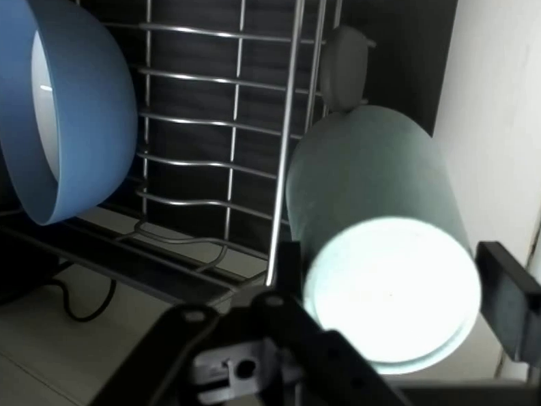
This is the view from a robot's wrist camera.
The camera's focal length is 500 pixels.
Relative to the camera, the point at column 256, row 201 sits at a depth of 38.6 cm.
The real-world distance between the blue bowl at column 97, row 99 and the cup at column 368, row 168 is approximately 25.0 cm.
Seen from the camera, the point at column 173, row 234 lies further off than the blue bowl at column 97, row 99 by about 7.9 cm.
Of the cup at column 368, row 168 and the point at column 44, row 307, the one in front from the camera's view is the cup at column 368, row 168.
